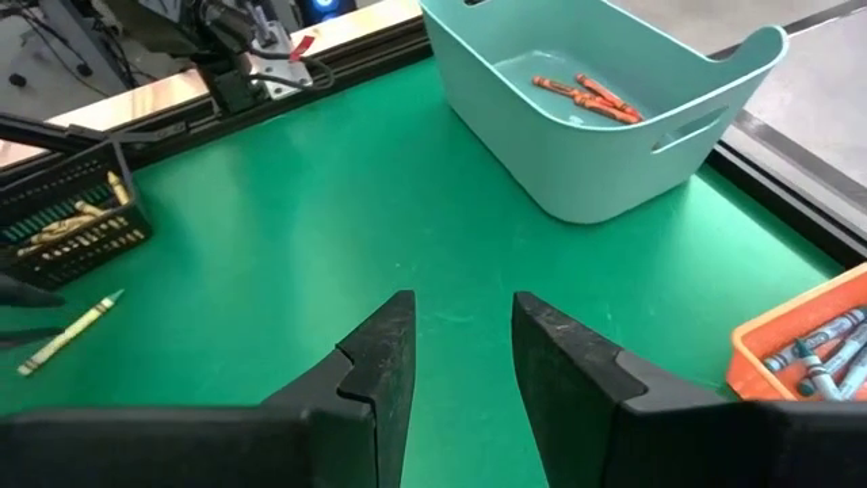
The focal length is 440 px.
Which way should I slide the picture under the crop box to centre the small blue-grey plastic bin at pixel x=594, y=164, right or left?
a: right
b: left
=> b
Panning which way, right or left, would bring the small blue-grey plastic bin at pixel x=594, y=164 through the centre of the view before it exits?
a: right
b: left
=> a
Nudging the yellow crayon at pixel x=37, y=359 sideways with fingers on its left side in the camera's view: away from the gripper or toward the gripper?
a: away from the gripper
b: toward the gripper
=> b
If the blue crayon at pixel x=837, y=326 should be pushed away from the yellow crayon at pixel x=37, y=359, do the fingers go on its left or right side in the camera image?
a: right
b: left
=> b
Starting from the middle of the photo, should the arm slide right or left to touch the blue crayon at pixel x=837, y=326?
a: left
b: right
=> b
